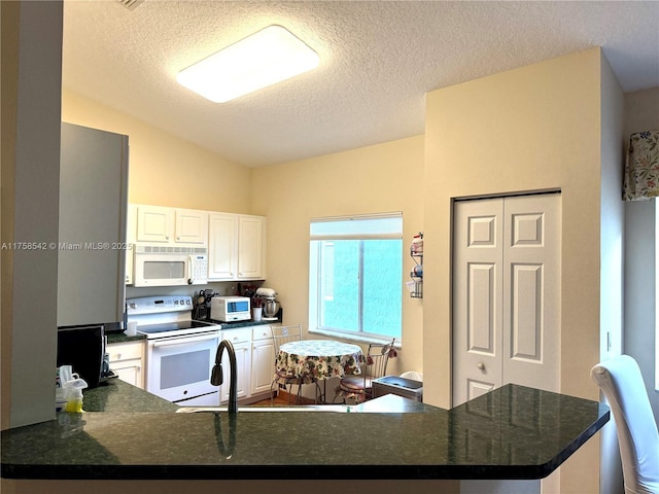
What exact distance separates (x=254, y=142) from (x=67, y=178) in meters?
3.19

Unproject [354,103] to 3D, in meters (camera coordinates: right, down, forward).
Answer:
(0.20, -1.13, 3.35)

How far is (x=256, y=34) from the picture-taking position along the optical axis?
97.4 inches

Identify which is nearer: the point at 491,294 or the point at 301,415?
the point at 301,415

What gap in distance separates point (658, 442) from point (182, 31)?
343cm

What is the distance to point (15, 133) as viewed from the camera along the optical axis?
1000 mm

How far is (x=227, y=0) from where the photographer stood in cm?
235

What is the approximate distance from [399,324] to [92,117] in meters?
3.52

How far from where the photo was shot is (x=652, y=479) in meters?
1.86

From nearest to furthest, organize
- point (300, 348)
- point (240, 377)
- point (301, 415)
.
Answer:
point (301, 415)
point (300, 348)
point (240, 377)

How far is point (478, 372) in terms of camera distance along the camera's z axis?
276 cm

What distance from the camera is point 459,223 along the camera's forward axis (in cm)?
288

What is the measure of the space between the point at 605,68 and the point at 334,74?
63.9 inches

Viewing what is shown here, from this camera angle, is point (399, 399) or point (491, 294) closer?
point (399, 399)

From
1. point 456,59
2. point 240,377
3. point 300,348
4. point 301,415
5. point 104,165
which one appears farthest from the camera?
point 240,377

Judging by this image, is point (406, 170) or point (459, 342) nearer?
point (459, 342)

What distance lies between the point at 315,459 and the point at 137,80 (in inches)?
142

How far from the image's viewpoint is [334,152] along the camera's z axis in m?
4.48

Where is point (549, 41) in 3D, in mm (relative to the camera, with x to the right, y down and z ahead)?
(1185, -1108, 2309)

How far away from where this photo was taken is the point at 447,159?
2.90 metres

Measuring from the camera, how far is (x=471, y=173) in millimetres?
2777

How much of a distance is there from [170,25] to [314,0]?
3.32 feet

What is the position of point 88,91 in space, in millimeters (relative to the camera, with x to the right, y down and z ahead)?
(-2220, -1434, 3936)
